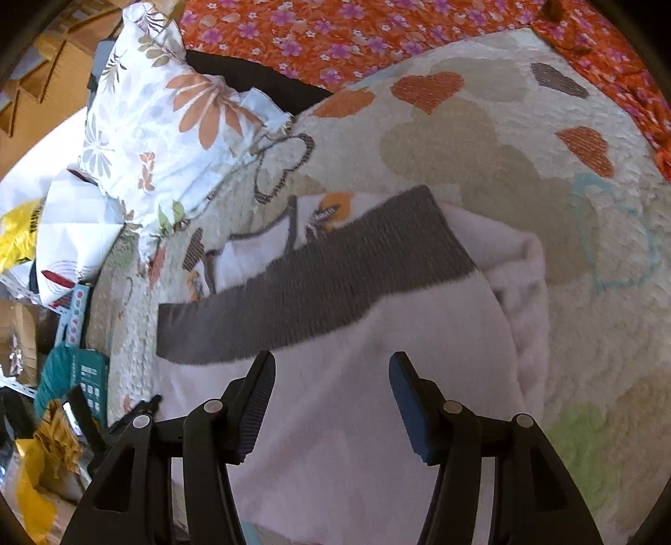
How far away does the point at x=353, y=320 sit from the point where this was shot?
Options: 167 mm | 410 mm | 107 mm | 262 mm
167 mm
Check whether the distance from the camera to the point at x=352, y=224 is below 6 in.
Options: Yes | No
No
